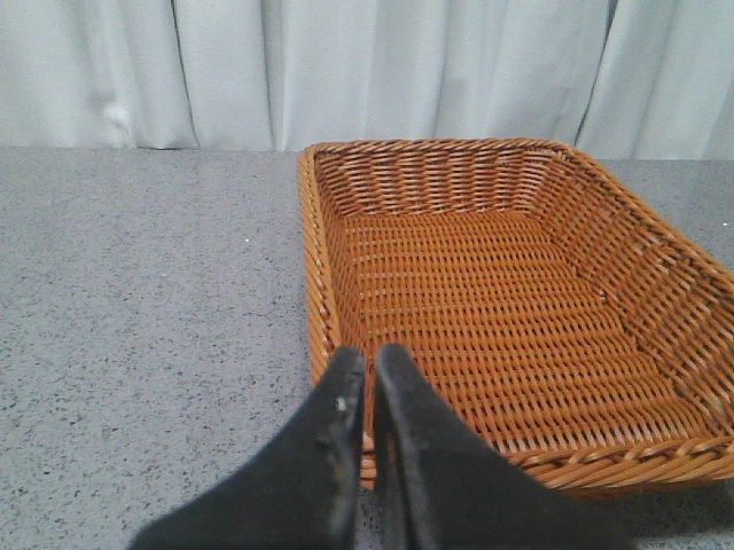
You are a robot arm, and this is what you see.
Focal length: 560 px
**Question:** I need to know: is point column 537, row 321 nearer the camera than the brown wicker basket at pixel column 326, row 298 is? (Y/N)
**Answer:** N

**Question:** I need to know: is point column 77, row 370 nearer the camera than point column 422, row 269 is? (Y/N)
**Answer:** Y

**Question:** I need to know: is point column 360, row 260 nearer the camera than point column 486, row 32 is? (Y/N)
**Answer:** Y

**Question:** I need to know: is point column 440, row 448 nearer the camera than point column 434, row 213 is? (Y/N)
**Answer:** Y

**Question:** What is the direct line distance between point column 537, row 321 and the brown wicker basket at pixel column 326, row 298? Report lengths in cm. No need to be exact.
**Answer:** 16

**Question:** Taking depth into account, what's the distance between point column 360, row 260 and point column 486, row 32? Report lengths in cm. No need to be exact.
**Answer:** 31

